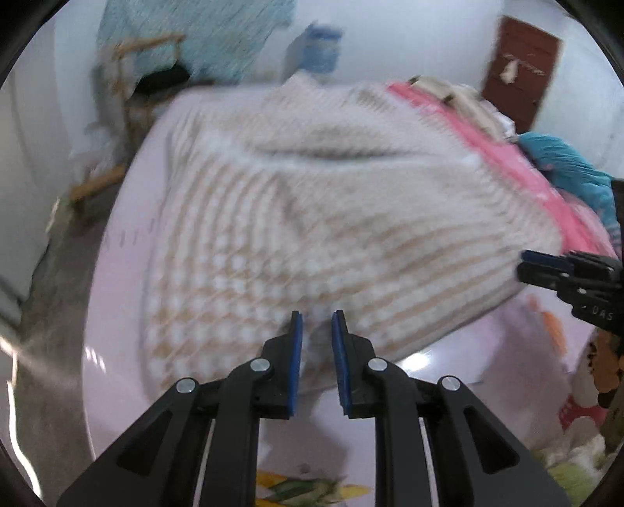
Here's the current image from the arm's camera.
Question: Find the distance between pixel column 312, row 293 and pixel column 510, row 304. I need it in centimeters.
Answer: 17.8 cm.

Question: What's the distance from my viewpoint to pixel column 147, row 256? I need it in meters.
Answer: 0.145 m.

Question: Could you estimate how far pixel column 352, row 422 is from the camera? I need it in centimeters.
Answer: 10.8 cm.

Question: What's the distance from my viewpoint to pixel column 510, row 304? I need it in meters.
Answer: 0.158 m.

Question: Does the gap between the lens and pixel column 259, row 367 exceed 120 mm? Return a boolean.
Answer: False

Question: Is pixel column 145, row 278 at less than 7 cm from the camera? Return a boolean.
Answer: False

